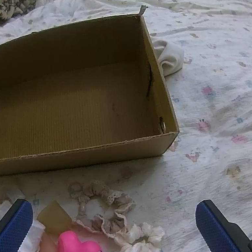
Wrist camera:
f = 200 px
The distance of the white cloth at column 169, row 56 from the cream scrunchie at column 140, row 248 is about 12.2 inches.
In camera coordinates, the empty cardboard box at column 65, row 118 has a depth of 12.0 inches.
The white cloth at column 169, row 56 lies at roughly 13.7 inches from the camera.
The z-distance from the camera to the brown card scrap at column 54, row 215 is 8.4 inches.
Looking through the camera, the point at column 217, row 23 is about 23.4 inches away.
The cream scrunchie at column 140, row 248 appears at a camera distance of 6.4 inches.
The camera is separated from the point at column 224, row 231 by 2.9 inches.
The camera is separated from the point at column 161, row 155 by 10.5 inches.
